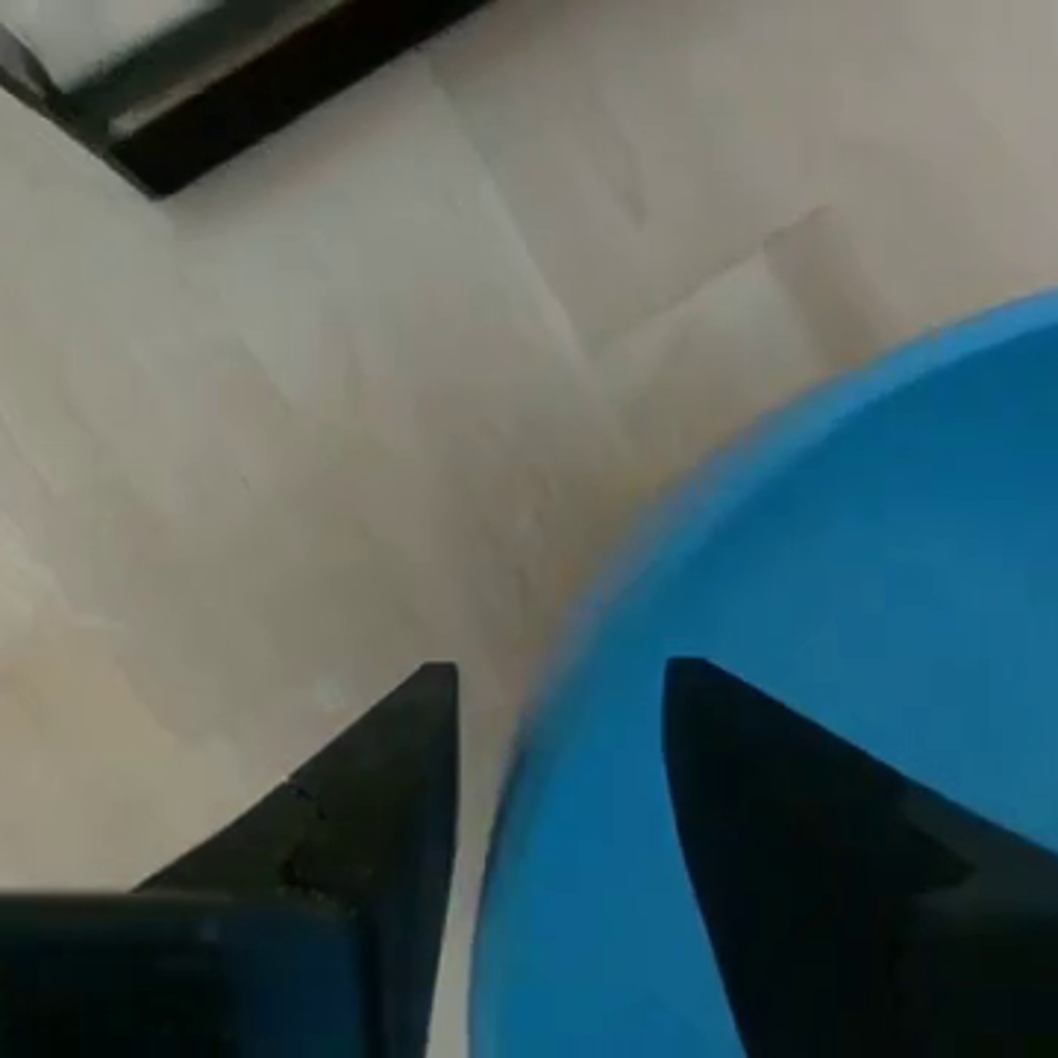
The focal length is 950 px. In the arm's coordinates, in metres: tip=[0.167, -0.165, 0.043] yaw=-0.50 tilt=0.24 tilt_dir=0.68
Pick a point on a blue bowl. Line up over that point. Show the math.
Blue bowl: pixel (994, 677)
Going straight down, the gripper lands at: (501, 604)
Gap right in the picture ≈ 0.076 m
Gap up in the picture ≈ -0.009 m
Picture right, in the arm's axes = (cos(yaw), sin(yaw)) = (cos(-0.50), sin(-0.50)) = (0.878, -0.479)
Picture up, in the arm's axes = (-sin(yaw), cos(yaw)) = (0.479, 0.878)
Move = gap right × picture right + gap up × picture up = 0.076 × (0.878, -0.479) + (-0.009) × (0.479, 0.878) = (0.062, -0.044) m
New position = tip + move = (0.167, -0.165) + (0.062, -0.044) = (0.229, -0.209) m
Length of the move = √(0.062² + (-0.044)²) = 0.076 m
Lined up before moving (within 0.02 m)? 0.076 ≥ 0.02, so no
